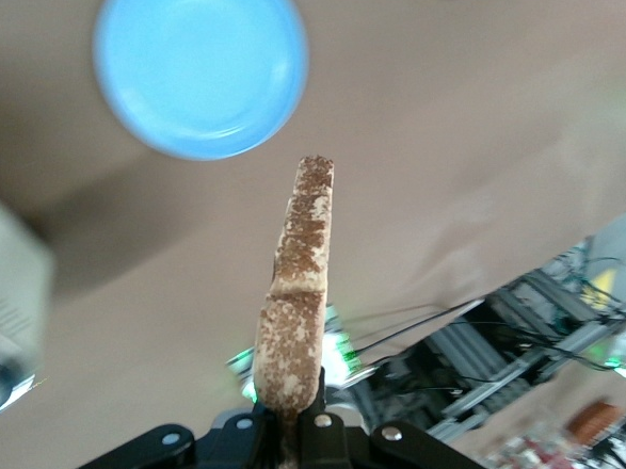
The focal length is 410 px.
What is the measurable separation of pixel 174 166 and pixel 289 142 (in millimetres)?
142

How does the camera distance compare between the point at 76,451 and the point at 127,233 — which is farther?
the point at 76,451

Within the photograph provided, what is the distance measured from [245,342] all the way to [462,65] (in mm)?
533

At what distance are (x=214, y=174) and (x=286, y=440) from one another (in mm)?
417

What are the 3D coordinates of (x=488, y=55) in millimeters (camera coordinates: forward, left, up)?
(569, -246, 250)

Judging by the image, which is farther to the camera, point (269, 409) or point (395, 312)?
point (395, 312)

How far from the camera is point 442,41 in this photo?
0.53m

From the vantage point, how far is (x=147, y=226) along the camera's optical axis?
50.7 centimetres

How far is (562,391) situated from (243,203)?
1.58 meters

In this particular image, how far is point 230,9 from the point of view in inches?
16.14

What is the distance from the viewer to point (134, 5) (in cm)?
37.4

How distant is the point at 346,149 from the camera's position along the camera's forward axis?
560mm

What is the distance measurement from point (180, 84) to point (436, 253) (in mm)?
524

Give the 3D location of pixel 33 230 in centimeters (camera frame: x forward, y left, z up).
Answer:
(45.5, 30.6, 0.4)

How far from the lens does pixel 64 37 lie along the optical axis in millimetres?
378

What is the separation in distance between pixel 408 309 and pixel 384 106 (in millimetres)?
428

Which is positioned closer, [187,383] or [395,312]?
[187,383]

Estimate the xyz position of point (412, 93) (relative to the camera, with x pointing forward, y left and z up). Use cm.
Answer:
(55.3, -13.4, 19.1)

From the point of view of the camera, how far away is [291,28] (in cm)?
43.3

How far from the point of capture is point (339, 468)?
0.09 meters

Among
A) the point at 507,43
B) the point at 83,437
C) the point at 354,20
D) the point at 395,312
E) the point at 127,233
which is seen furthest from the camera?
the point at 395,312

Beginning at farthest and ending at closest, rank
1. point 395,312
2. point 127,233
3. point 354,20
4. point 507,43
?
point 395,312, point 507,43, point 127,233, point 354,20

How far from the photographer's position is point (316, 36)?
464mm
